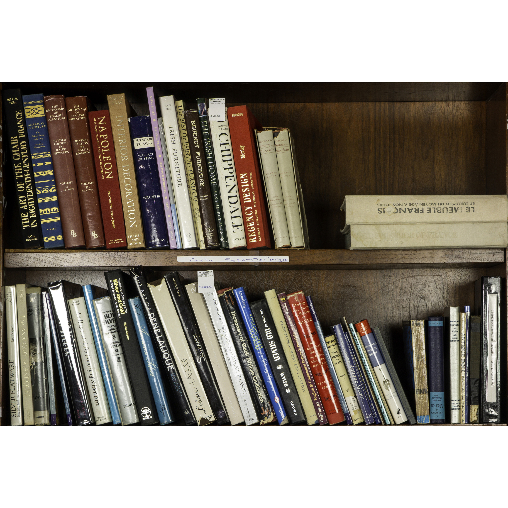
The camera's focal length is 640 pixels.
Q: depth from camera for the white paper slip at column 233, row 258
Answer in a sentence.
A: The camera is 124 centimetres from the white paper slip at column 233, row 258.
Q: depth from camera for the book spine at column 159, row 165
Answer in a sentence.
A: The camera is 125 centimetres from the book spine at column 159, row 165.
Q: depth from camera for the shelf board at column 295, row 259
Answer in a sentence.
A: The camera is 124 centimetres from the shelf board at column 295, row 259.
Q: depth from camera for the hardcover book at column 126, row 168
Answer in a sentence.
A: The camera is 126 centimetres from the hardcover book at column 126, row 168.
